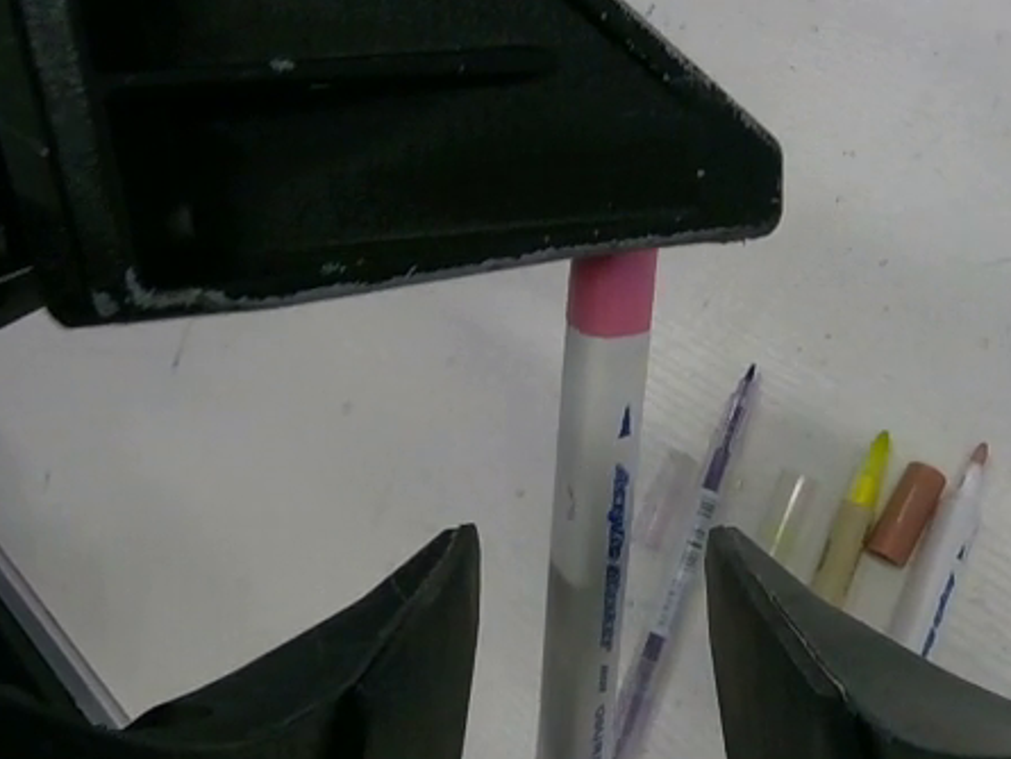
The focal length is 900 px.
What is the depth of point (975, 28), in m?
0.310
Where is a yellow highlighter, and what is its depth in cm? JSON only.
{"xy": [855, 512], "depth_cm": 26.8}
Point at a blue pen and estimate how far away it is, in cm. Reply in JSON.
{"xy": [641, 678], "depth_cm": 28.2}
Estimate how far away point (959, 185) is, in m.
0.295
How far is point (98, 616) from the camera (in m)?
0.364
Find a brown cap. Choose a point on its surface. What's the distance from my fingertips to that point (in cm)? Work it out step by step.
Where the fingertips would meet: pixel (589, 515), depth ≈ 14.9 cm
Brown cap: pixel (909, 507), depth ≈ 26.2 cm
Ahead = object depth − fingertip depth = 26.2 − 14.9 = 11.3 cm
Right of the fingertips ≈ 9.3 cm
Down from the fingertips ≈ 1.2 cm
Distance = √(ahead² + right² + down²) = √(11.3² + 9.3² + 1.2²) = 14.7 cm
